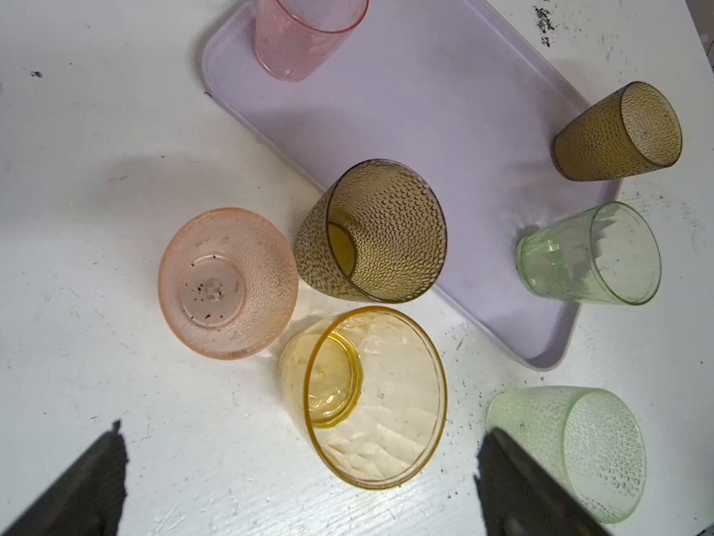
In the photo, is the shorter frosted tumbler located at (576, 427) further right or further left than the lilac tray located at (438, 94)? Right
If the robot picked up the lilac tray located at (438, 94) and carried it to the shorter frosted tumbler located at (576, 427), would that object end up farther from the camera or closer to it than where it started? Closer
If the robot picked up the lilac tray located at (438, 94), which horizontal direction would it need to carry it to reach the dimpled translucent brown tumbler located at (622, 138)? Right
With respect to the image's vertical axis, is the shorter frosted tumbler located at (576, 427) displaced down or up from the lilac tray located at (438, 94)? Down
